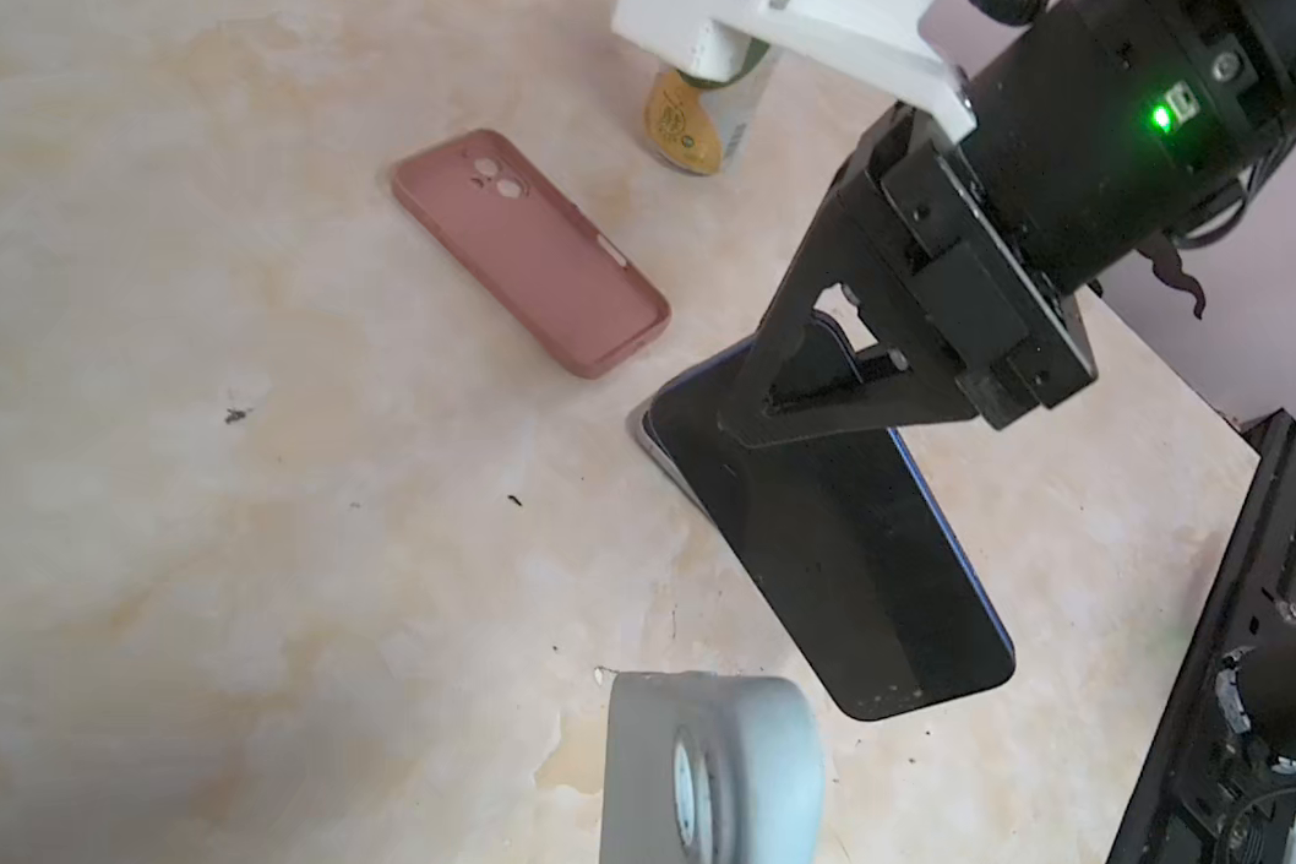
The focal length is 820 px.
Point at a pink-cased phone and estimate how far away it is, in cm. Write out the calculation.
Location: (472, 188)
Edges: (432, 148), (634, 352)
Span in pixels = √((634 - 432)² + (352 - 148)²) = 287 px
Physical span ≈ 15.5 cm
Distance = focal length × physical span / span in pixels = 820 × 15.5 / 287 = 44.3 cm
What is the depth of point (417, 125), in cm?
46.2
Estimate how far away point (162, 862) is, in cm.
26.2
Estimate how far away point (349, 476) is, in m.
0.35
